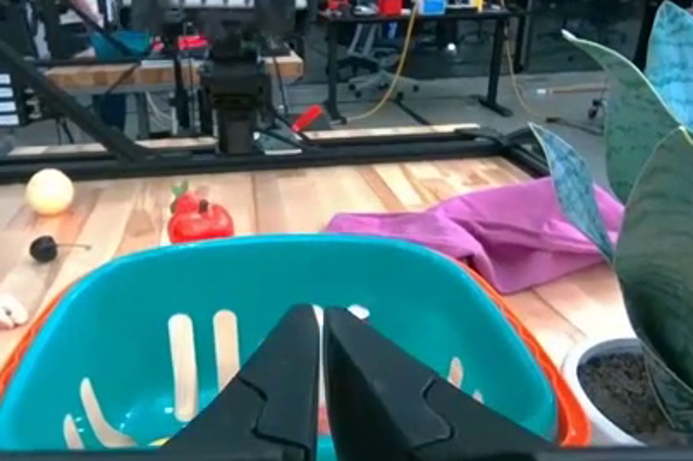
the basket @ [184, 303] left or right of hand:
left
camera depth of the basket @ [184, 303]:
12.8 inches
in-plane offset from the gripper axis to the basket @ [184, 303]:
2.5 inches left, 3.8 inches down
